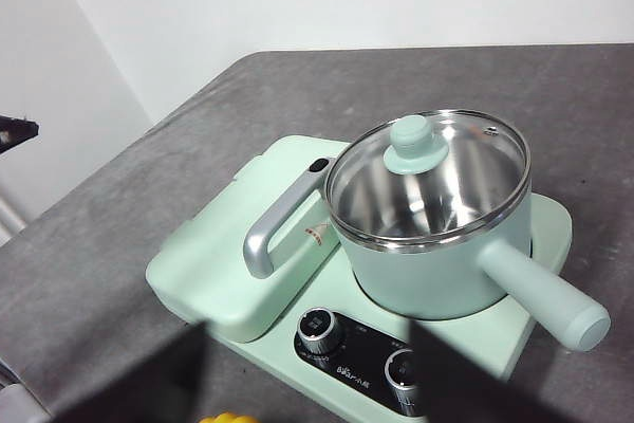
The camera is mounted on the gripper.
Point to any lid, then give the depth in millimeters. (430, 170), 363 millimeters
